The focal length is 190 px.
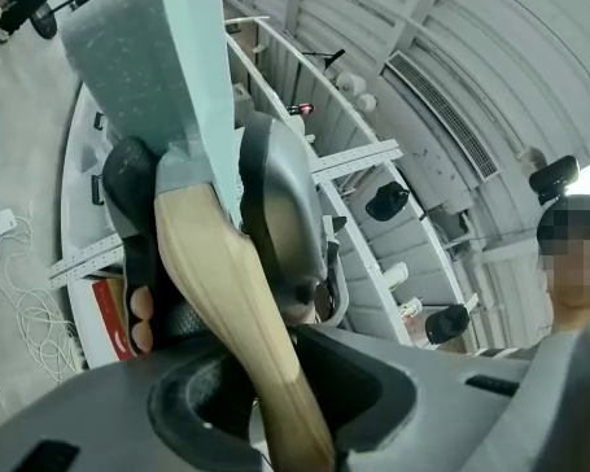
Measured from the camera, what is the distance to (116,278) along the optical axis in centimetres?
75.2

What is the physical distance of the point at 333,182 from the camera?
149.9cm

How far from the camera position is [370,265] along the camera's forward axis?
0.858 meters

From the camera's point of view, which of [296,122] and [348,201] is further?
[348,201]

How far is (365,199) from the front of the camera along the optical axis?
1304 mm

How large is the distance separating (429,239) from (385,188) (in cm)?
38.5

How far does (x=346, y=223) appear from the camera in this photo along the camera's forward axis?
2.761ft

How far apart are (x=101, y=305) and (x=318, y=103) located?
1.786 metres

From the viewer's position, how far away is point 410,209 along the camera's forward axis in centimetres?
96.5

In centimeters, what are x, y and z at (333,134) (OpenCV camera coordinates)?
(28.2, -71.3, 127.8)

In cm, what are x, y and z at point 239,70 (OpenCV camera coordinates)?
(-38.6, -122.5, 114.3)

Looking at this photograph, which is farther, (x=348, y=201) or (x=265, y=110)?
(x=348, y=201)

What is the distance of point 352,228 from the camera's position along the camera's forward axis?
84.8 centimetres

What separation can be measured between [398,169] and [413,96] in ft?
2.111

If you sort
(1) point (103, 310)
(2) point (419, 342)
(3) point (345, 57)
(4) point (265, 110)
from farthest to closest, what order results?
(3) point (345, 57), (4) point (265, 110), (2) point (419, 342), (1) point (103, 310)

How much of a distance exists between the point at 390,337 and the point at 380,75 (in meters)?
2.017

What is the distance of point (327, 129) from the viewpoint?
131.7 cm

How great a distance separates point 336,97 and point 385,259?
3.697ft

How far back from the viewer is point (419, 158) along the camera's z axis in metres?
1.443

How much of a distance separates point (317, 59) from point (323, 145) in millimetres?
798

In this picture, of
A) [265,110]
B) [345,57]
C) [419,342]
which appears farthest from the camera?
[345,57]

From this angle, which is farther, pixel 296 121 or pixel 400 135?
pixel 400 135

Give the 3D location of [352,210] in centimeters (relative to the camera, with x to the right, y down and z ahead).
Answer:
(44.3, -19.5, 149.2)
